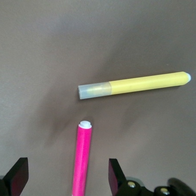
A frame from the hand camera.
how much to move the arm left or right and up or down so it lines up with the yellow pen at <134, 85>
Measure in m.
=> 0.073 m to the right and 0.078 m up.
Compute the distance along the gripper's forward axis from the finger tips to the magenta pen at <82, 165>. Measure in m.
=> Around 0.037 m.
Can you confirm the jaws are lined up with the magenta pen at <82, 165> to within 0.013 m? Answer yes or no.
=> No.
